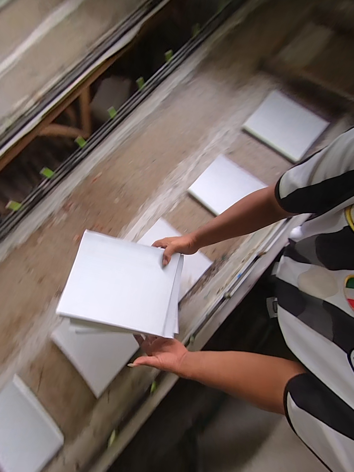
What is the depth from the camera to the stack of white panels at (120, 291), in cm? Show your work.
Edge pixels: (58, 301), (178, 332)
Physical size across the line of sight ≈ 33.5 cm
Apparent size = √((178 - 58)² + (332 - 301)²) = 124 px
Focal length ≈ 190 px
Distance from the camera = focal length · physical size / apparent size = 190 · 33.5 / 124 = 51.3 cm
